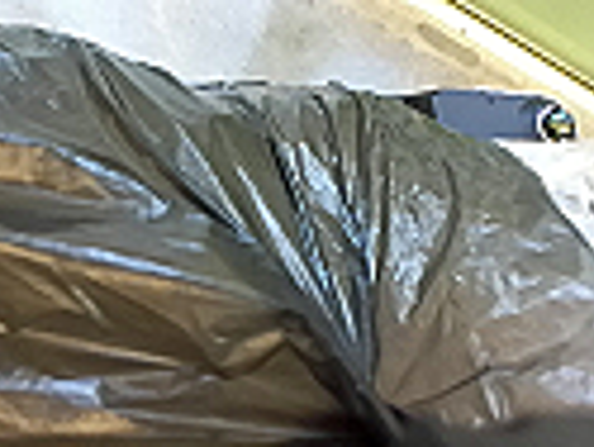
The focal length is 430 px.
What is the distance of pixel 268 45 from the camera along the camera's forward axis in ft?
2.735

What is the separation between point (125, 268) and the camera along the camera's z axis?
0.121 metres

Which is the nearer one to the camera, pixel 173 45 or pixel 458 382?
pixel 458 382

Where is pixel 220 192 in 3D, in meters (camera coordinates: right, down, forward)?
(-0.023, -0.009, 0.128)

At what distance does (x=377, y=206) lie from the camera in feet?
0.446

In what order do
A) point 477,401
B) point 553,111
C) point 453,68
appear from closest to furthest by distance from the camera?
point 477,401 < point 553,111 < point 453,68

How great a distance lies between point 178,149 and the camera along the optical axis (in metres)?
0.133

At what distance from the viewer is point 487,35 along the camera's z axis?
103.3 cm

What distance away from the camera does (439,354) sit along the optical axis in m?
0.120

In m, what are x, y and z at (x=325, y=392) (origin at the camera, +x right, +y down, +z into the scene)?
(0.008, 0.045, 0.116)

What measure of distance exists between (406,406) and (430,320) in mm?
24

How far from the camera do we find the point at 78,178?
128mm

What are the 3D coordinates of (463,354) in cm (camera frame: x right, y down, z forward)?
(4.6, 3.6, 12.1)

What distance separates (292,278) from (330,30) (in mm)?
873

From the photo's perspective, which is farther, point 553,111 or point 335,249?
point 553,111

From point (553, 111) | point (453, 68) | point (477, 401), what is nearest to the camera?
point (477, 401)

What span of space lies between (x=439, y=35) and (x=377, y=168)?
3.255 feet

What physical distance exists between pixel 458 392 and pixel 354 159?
0.076 m

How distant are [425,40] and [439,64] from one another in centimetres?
6.3

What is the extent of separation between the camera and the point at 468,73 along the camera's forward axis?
1.004 metres

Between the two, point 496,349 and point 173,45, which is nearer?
point 496,349

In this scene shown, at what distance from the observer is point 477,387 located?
11.8cm
